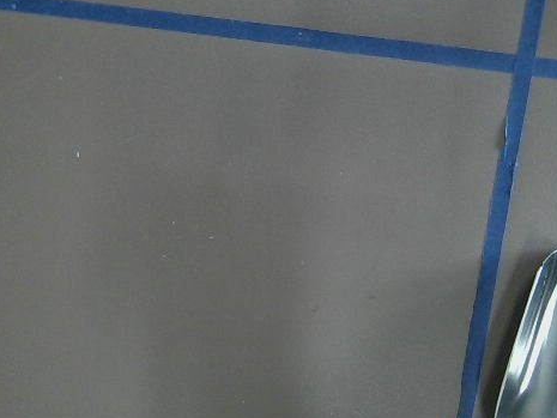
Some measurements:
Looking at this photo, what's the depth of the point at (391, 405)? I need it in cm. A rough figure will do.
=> 31 centimetres.
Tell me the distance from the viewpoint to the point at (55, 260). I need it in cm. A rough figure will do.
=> 33 centimetres.
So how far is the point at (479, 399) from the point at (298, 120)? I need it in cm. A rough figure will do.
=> 19 centimetres.
